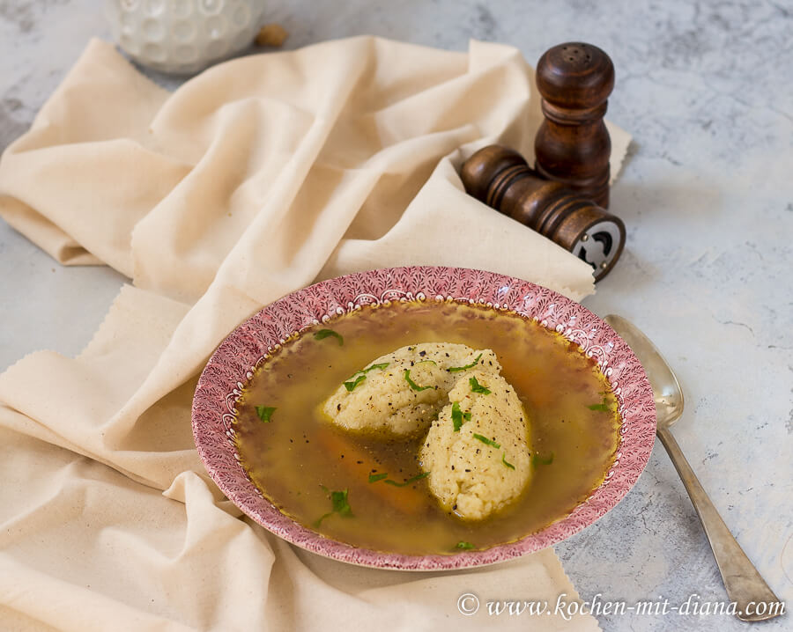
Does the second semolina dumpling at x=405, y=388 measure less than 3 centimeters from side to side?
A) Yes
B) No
B
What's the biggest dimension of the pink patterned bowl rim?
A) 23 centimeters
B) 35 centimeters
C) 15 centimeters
A
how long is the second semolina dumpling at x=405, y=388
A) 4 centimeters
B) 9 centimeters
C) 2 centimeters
B
